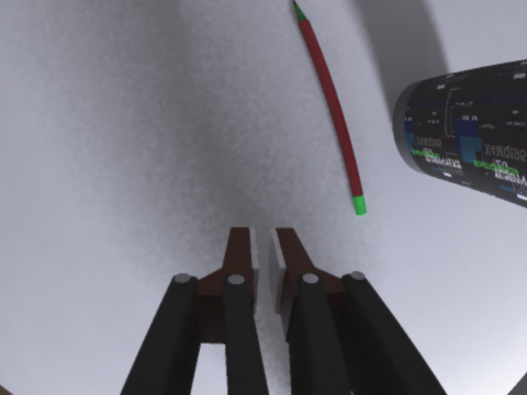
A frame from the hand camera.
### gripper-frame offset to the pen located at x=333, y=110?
To get to the pen located at x=333, y=110: 47 mm right, 60 mm up and 57 mm forward.

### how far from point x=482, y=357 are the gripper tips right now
431 mm in a straight line.

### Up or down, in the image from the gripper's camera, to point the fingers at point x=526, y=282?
That's a move down.

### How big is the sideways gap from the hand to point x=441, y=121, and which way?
About 93 mm right.

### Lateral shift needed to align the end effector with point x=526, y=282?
382 mm right, more or less.

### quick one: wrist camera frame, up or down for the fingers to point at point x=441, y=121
That's a move up.

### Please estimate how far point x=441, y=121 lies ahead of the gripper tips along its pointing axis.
Something like 10 mm.

